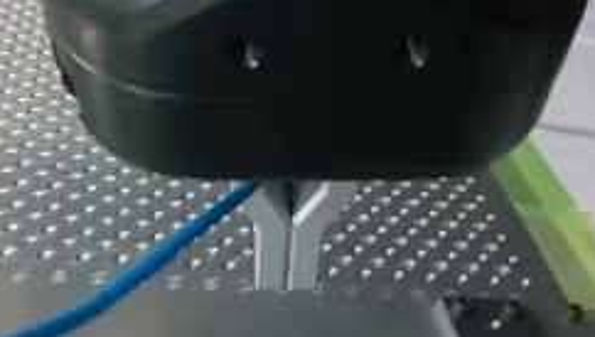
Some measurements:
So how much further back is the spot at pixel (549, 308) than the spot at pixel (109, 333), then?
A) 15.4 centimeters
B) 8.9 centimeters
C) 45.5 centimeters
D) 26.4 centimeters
B) 8.9 centimeters
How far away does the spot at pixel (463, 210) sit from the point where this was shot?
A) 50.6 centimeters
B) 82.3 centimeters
A) 50.6 centimeters
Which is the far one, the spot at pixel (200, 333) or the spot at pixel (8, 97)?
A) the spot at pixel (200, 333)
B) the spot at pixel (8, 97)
B) the spot at pixel (8, 97)
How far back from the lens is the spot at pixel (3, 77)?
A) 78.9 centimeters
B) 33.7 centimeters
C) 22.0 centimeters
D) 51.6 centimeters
D) 51.6 centimeters
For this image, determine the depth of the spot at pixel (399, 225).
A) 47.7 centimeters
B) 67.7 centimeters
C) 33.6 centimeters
A) 47.7 centimeters
